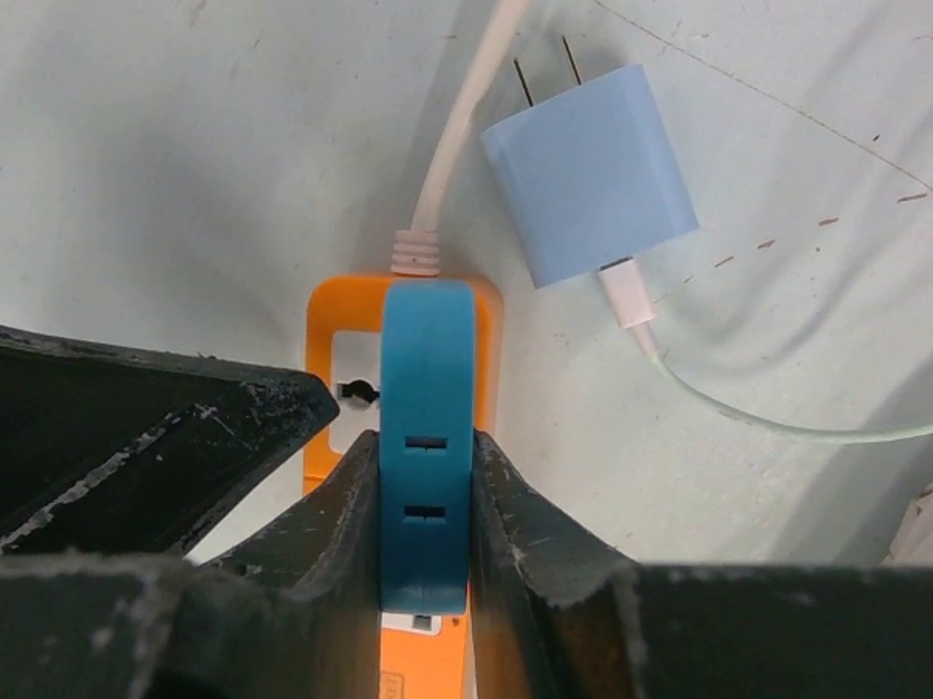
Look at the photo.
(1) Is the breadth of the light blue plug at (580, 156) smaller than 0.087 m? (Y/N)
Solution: Y
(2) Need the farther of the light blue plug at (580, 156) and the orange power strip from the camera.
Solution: the orange power strip
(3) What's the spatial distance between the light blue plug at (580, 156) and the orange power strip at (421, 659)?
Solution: 0.140 m
